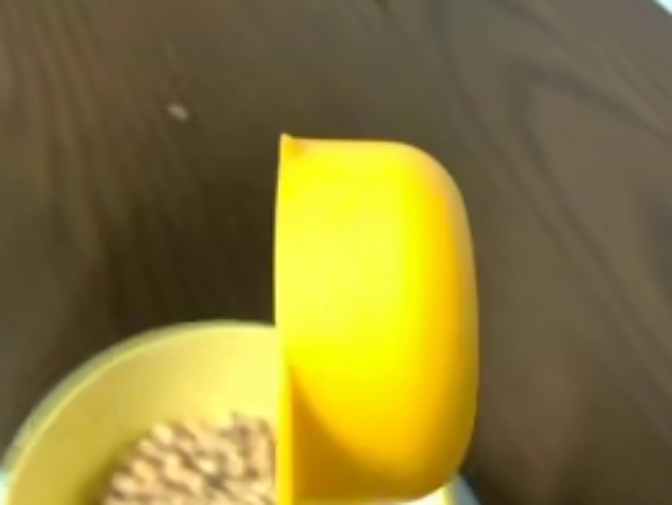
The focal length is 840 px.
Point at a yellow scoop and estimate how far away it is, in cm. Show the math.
Pixel: (374, 320)
Endpoints: (284, 368), (475, 368)
Apparent span = 475 - 284 = 191 px
Real span ≈ 2.5 cm
Depth = focal length · real span / apparent span = 840 · 2.5 / 191 = 11.0 cm
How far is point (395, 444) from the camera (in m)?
0.102
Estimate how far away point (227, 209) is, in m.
0.382
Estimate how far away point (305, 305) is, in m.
0.102
